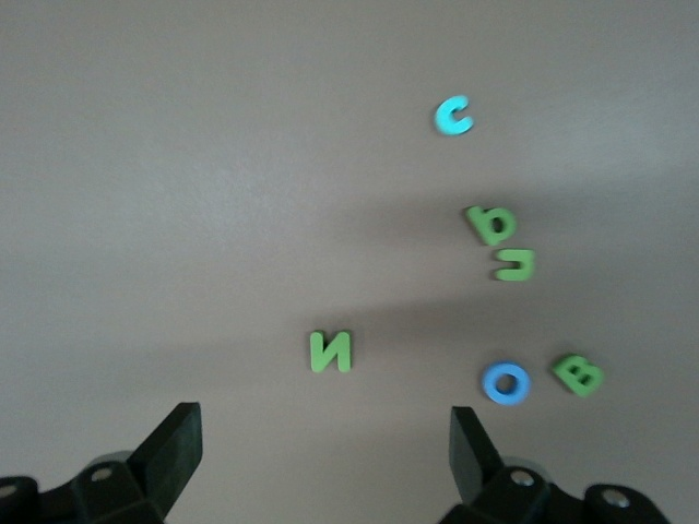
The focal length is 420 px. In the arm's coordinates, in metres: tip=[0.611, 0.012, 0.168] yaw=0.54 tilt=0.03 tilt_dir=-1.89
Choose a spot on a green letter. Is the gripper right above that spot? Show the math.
Green letter: pixel (339, 348)
Spot straight below the gripper: (345, 321)
Offset right in the picture ≈ -0.006 m
Offset up in the picture ≈ -0.021 m
Picture right, in the arm's axes = (cos(yaw), sin(yaw)) = (cos(0.54), sin(0.54)) = (0.858, 0.514)
Picture up, in the arm's axes = (-sin(yaw), cos(yaw)) = (-0.514, 0.858)
Move = offset right × picture right + offset up × picture up = -0.006 × (0.858, 0.514) + (-0.021) × (-0.514, 0.858) = (0.006, -0.021) m
New position = tip + move = (0.611, 0.012) + (0.006, -0.021) = (0.617, -0.009) m
Distance to move = √(0.006² + (-0.021)²) = 0.022 m
Lined up (within 0.02 m)? 0.022 ≥ 0.02, so no
